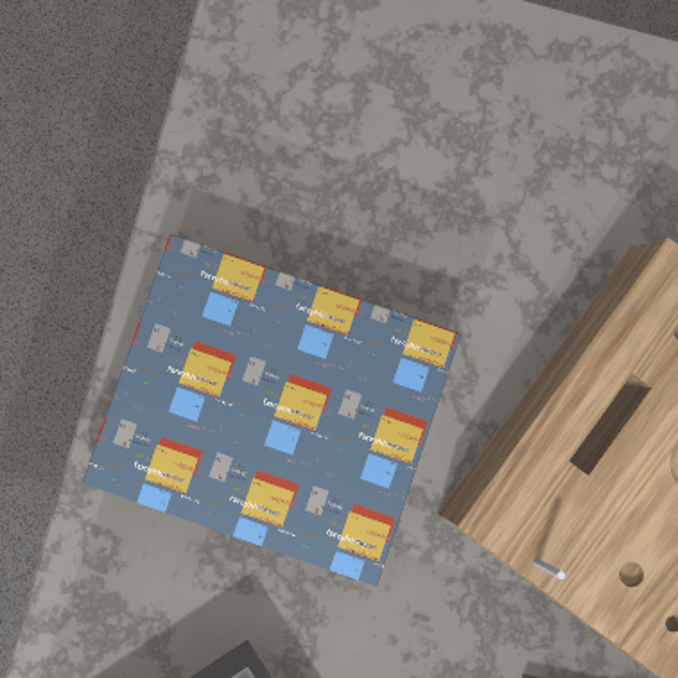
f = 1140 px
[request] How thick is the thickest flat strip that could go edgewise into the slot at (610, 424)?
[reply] about 14 millimeters
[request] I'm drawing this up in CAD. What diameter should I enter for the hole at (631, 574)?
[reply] about 14 millimeters
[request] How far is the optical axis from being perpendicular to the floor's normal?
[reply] about 84 degrees
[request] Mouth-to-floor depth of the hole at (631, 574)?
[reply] about 8 millimeters
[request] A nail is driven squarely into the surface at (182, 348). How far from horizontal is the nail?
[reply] about 90 degrees
